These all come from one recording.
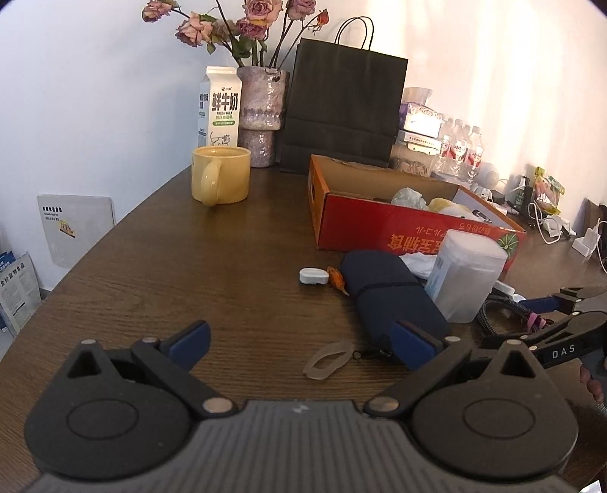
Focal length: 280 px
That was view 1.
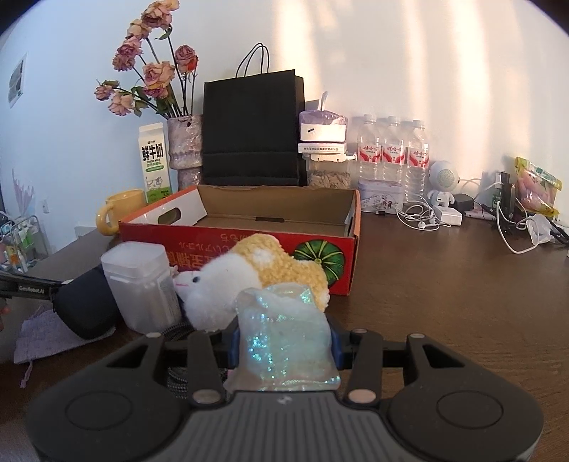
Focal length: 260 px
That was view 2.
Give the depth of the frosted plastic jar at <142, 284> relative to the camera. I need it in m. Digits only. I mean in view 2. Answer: 0.198
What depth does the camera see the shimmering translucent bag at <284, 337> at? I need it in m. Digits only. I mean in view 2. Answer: 0.109
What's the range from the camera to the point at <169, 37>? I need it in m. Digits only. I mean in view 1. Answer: 0.553
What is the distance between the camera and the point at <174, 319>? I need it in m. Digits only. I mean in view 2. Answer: 0.231
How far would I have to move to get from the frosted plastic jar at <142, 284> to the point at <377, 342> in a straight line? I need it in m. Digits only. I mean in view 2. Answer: 0.189
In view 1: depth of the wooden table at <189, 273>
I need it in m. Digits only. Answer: 0.272
